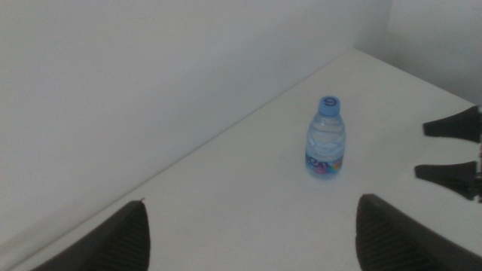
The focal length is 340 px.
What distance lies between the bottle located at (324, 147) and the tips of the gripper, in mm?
449 mm
